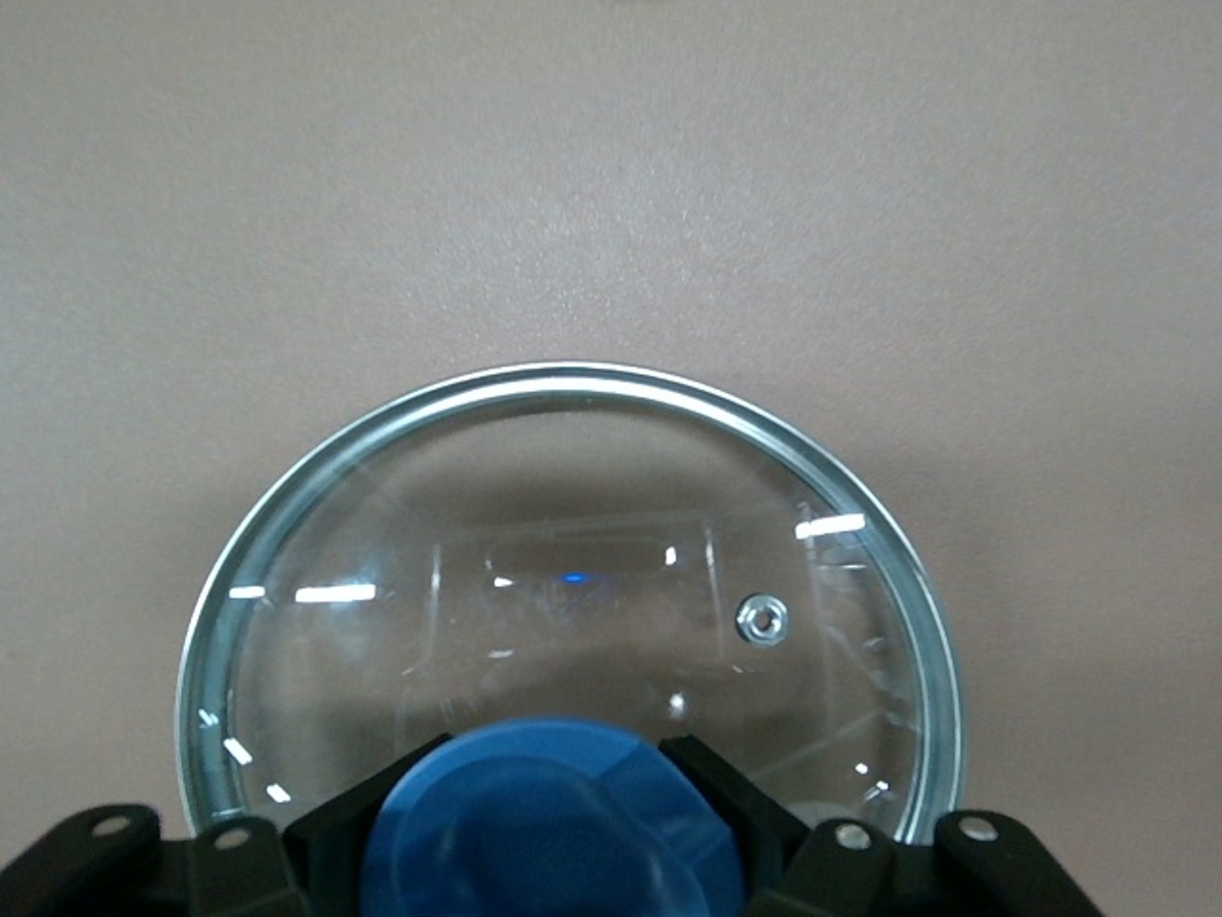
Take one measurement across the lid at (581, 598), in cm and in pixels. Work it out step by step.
True size ≈ 17.2 cm
Endpoints: (203, 593), (936, 604)
Size in pixels = sqrt((936 - 203)^2 + (604 - 593)^2) = 733 px
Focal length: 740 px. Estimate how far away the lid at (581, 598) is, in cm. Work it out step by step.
Depth = focal length * true size / size in pixels = 740 * 17.2 / 733 = 17.4 cm
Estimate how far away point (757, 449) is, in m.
0.172
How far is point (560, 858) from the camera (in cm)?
12.2
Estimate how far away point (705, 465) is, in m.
0.172
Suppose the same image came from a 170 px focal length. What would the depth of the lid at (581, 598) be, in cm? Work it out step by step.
Depth = focal length * true size / size in pixels = 170 * 17.2 / 733 = 4.0 cm
